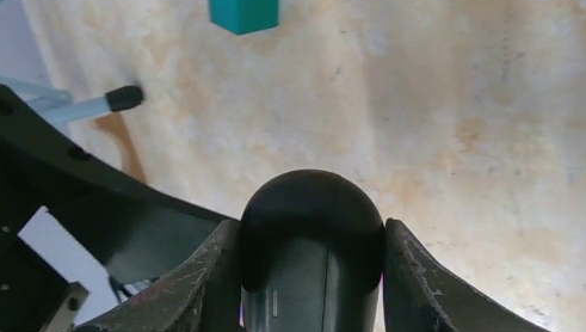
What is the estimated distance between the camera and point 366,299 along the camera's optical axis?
13.3 centimetres

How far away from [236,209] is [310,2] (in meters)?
0.183

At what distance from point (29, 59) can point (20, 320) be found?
1.639 ft

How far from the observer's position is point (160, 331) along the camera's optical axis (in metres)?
0.074

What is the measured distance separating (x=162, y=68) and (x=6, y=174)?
189mm

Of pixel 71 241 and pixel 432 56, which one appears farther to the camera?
pixel 71 241

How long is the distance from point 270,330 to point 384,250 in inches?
1.44

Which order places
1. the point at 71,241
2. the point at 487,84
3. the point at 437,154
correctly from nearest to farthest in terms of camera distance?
the point at 487,84
the point at 437,154
the point at 71,241

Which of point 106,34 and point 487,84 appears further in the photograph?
point 106,34

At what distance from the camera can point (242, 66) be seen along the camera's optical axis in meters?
0.300

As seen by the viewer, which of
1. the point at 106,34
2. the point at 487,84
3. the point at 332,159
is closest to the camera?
the point at 487,84

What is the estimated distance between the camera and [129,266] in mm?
232

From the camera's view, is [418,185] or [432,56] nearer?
[432,56]

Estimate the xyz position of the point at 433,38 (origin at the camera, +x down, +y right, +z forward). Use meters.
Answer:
(-0.048, 0.053, 0.190)

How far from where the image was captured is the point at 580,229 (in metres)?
0.171

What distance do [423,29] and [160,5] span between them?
0.218 meters

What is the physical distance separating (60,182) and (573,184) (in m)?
0.190

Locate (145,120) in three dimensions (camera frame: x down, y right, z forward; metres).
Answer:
(-0.039, -0.126, 0.452)

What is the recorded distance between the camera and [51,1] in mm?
531

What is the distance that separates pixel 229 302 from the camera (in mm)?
97

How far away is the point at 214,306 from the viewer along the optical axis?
8.7cm

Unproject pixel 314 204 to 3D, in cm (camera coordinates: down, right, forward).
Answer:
(1.0, 0.6, 12.7)

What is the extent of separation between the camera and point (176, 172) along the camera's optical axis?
0.443 m
